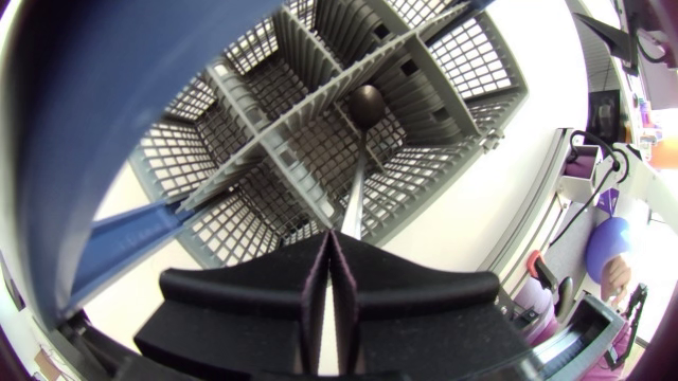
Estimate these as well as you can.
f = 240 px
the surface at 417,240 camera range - 24.3 cm.
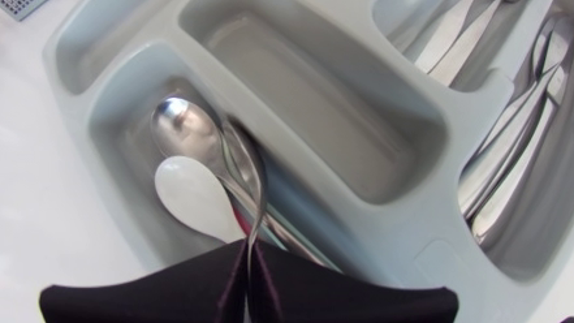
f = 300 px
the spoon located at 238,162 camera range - 11.6 cm.
